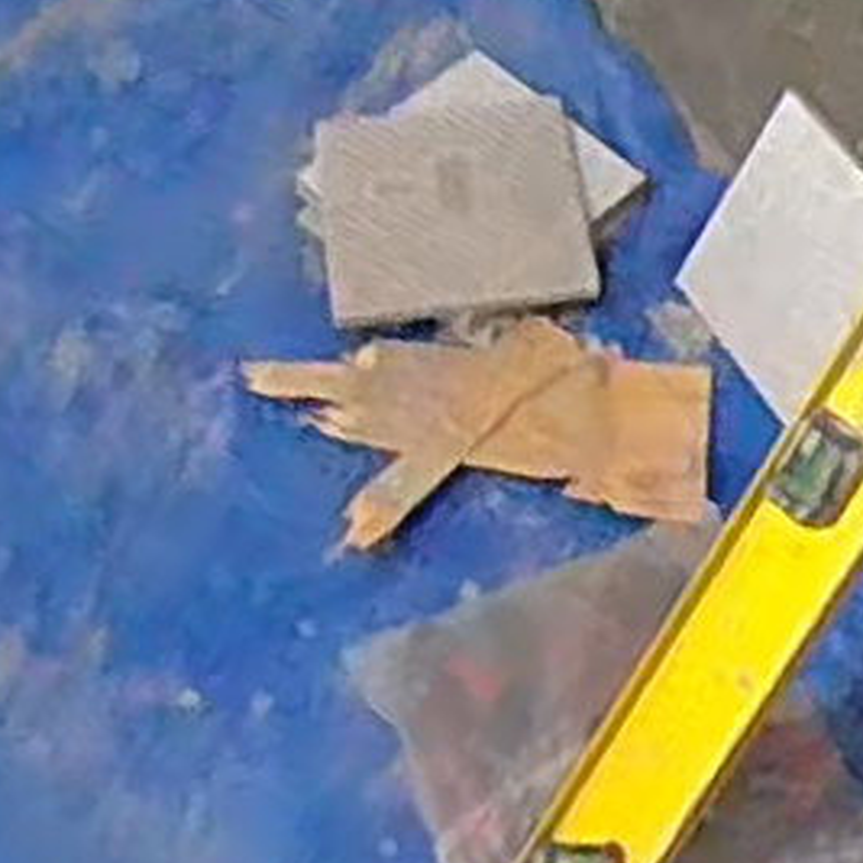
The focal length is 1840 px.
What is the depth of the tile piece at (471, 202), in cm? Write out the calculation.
Edge pixels: (318, 229), (584, 195)
Real size ≈ 15.7 cm
Apparent size = √((584 - 318)² + (229 - 195)²) = 268 px
Depth = focal length × real size / apparent size = 1840 × 15.7 / 268 = 107.8 cm
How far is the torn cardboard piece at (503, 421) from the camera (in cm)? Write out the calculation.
Edge pixels: (273, 404), (704, 366)
Real size ≈ 23.4 cm
Apparent size = √((704 - 273)² + (404 - 366)²) = 433 px
Depth = focal length × real size / apparent size = 1840 × 23.4 / 433 = 99.4 cm
